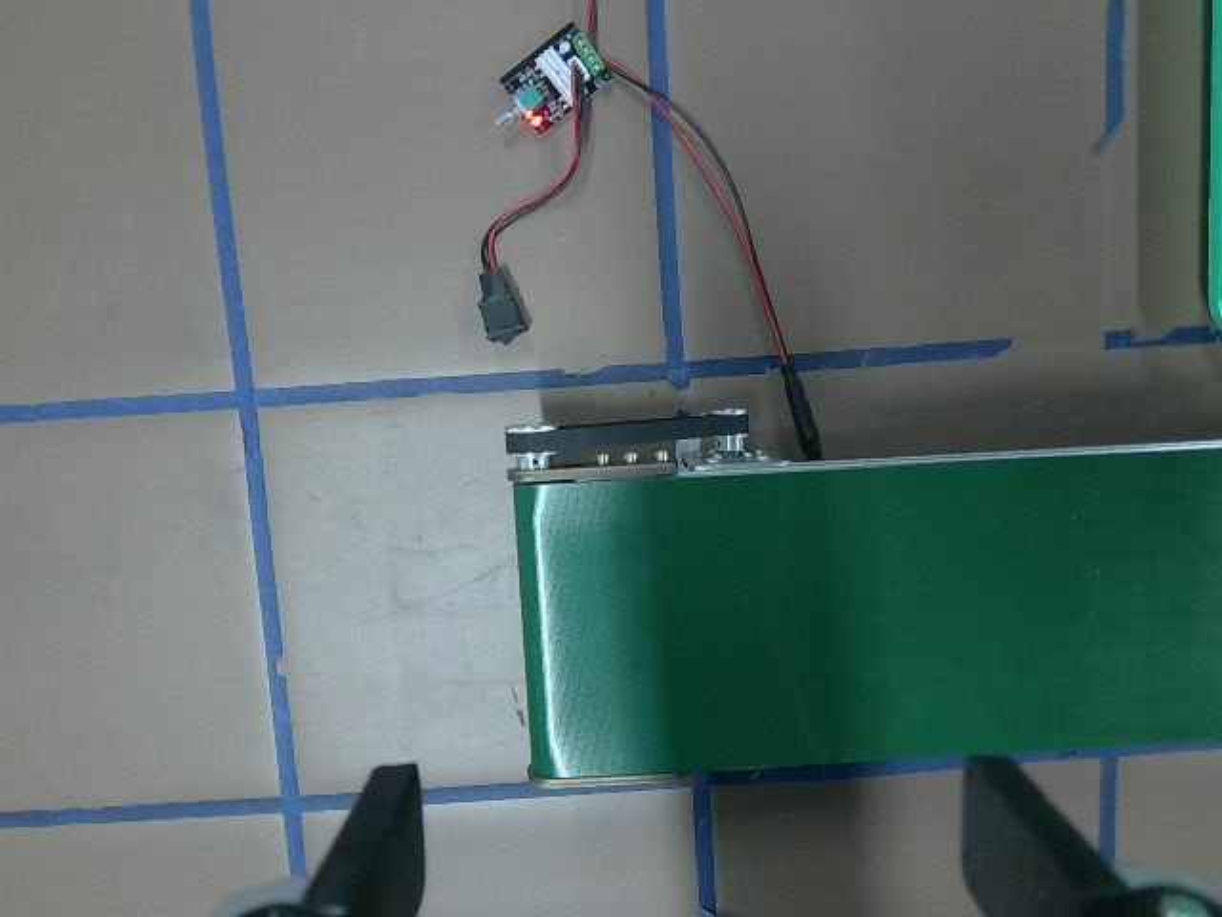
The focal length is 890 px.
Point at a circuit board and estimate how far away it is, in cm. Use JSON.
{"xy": [537, 85], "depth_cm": 46.6}
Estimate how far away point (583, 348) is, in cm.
48.9
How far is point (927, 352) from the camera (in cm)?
49.0
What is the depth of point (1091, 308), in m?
0.49
